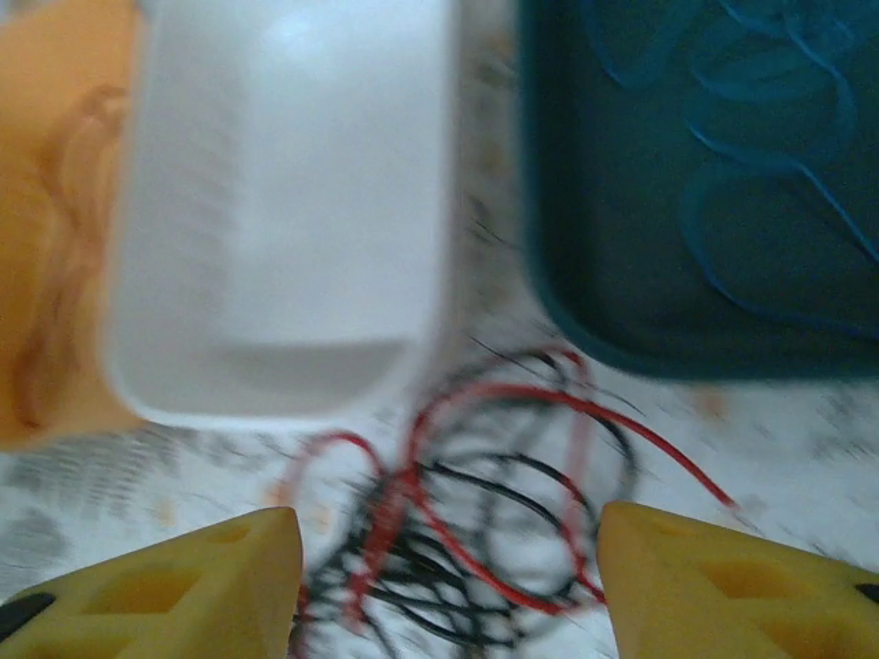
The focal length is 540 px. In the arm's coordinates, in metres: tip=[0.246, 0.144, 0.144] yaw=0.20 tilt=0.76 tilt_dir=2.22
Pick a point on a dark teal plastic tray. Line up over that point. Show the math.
Dark teal plastic tray: pixel (611, 157)
Where the gripper would land: (573, 487)
Offset right in the picture ≈ 0.027 m
Offset up in the picture ≈ 0.135 m
Picture right, in the arm's axes = (cos(yaw), sin(yaw)) = (cos(0.20), sin(0.20)) = (0.980, 0.199)
Picture up, in the arm's axes = (-sin(yaw), cos(yaw)) = (-0.199, 0.980)
Move = offset right · picture right + offset up · picture up = 0.027 · (0.980, 0.199) + 0.135 · (-0.199, 0.980) = (0.000, 0.138) m
Goal = tip + move = (0.246, 0.144) + (0.000, 0.138) = (0.246, 0.282) m
Length of the move = √(0.000² + 0.138²) = 0.138 m
Lined up already (within 0.02 m)? 0.138 ≥ 0.02, so no
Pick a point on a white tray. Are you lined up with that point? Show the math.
White tray: pixel (282, 295)
Where the gripper would land: (573, 487)
Offset right in the picture ≈ -0.142 m
Offset up in the picture ≈ 0.095 m
Picture right, in the arm's axes = (cos(yaw), sin(yaw)) = (cos(0.20), sin(0.20)) = (0.980, 0.199)
Picture up, in the arm's axes = (-sin(yaw), cos(yaw)) = (-0.199, 0.980)
Move = offset right · picture right + offset up · picture up = -0.142 · (0.980, 0.199) + 0.095 · (-0.199, 0.980) = (-0.158, 0.065) m
Goal = tip + move = (0.246, 0.144) + (-0.158, 0.065) = (0.088, 0.209) m
Length of the move = √((-0.158)² + 0.065²) = 0.171 m
Lined up (within 0.02 m)? 0.171 ≥ 0.02, so no
